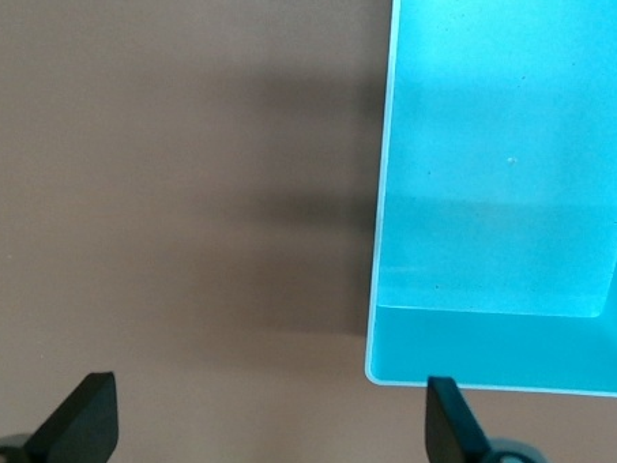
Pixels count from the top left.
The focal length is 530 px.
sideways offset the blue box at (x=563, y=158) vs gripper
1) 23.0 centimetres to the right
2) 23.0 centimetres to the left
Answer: 1
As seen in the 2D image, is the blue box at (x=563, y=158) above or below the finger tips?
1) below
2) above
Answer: 2
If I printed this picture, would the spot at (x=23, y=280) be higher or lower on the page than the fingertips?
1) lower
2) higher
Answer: 2
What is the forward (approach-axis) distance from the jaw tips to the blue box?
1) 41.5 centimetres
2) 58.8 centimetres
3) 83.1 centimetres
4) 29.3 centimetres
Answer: 4
